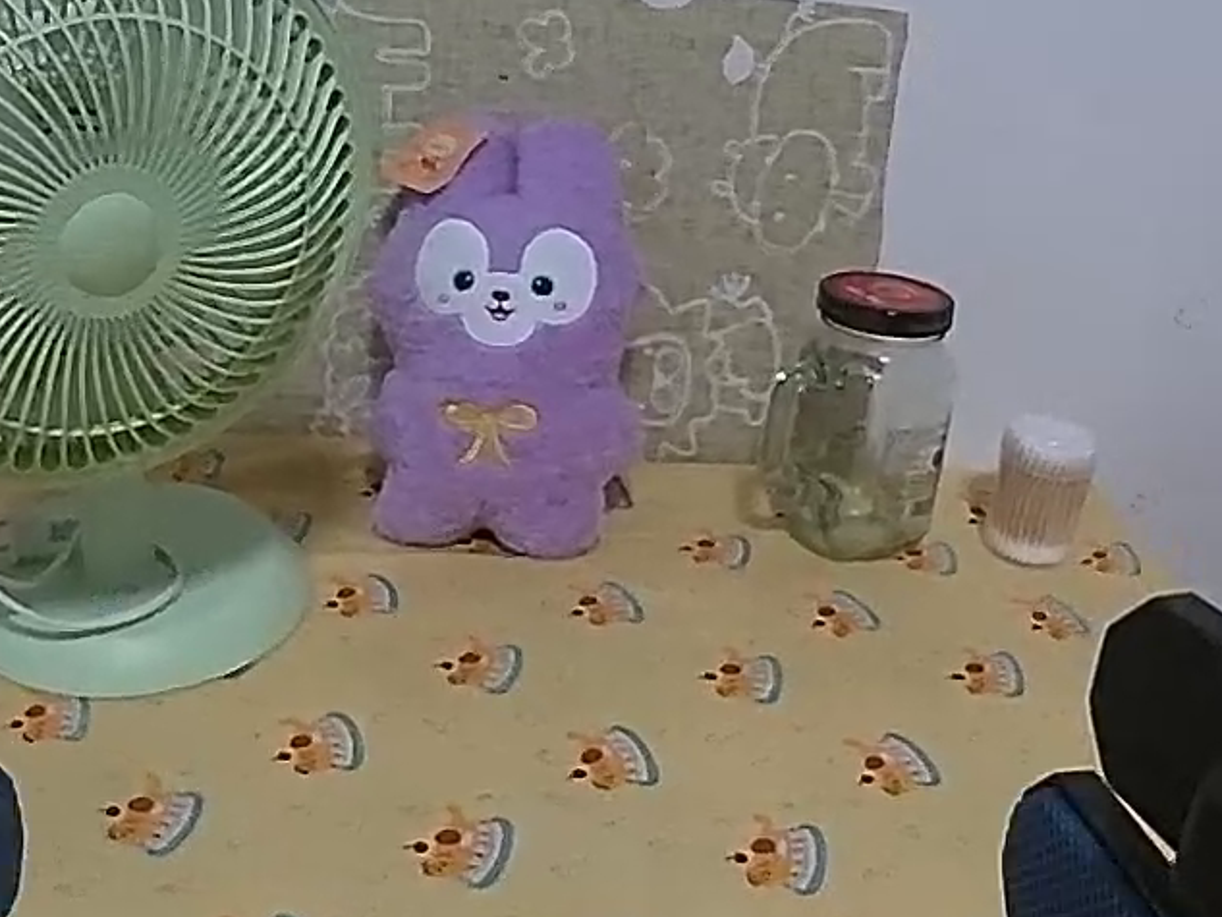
Looking from the camera, where would a wedge on the purple plush rabbit at (508, 280) stop it from drifting sideways into the green desk fan at (68, 211), right or left? left
Swiping on a touchscreen showing this image from the green desk fan at (68, 211) straight over to the purple plush rabbit at (508, 280), would the swipe go left or right? right
